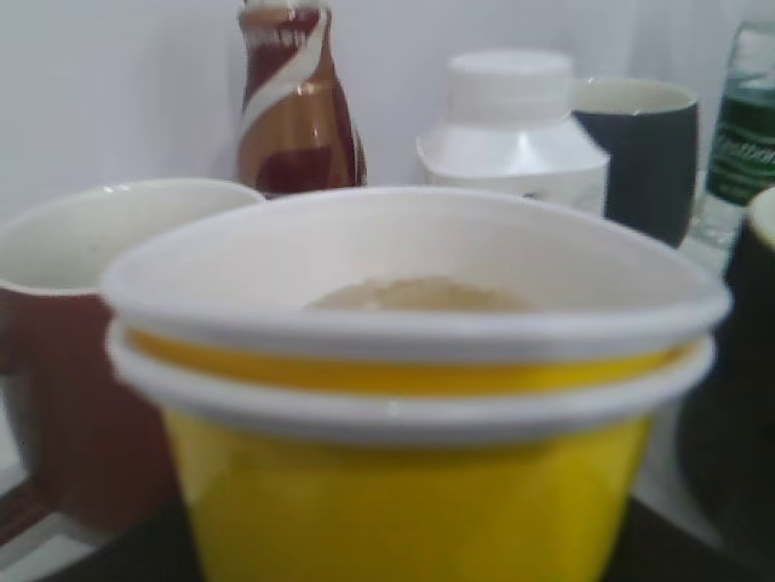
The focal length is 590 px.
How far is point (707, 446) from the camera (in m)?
0.169
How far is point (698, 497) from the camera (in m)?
0.175
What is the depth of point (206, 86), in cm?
30.7
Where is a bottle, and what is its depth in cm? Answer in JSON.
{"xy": [299, 142], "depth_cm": 24.1}
